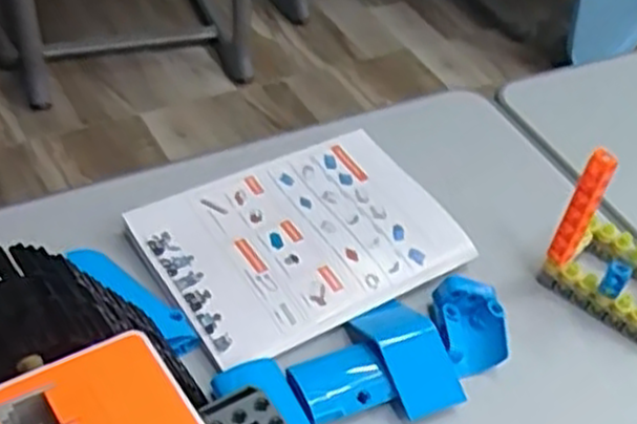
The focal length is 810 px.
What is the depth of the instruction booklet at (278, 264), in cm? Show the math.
Edge pixels: (170, 298), (415, 180)
Actual size ≈ 14.2 cm
Size in the image = √((415 - 170)² + (298 - 180)²) = 272 px
Depth = focal length × actual size / size in the image = 810 × 14.2 / 272 = 42.3 cm
